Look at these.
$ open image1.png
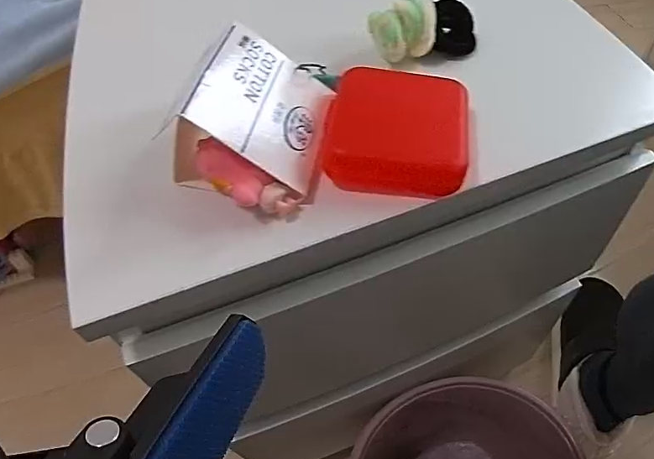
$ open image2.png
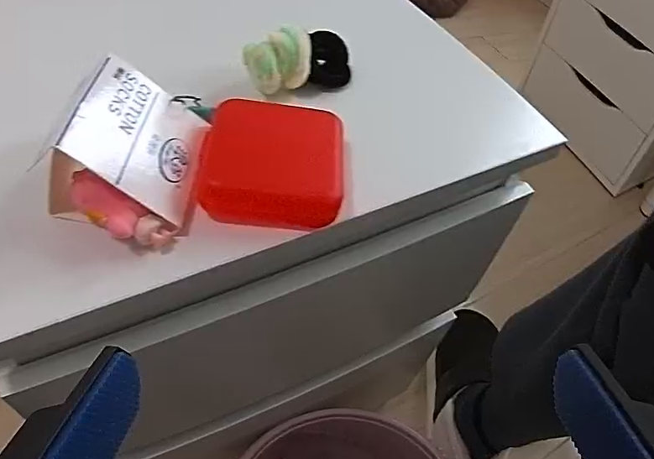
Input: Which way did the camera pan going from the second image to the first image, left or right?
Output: Left.
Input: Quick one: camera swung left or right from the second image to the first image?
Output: Left.
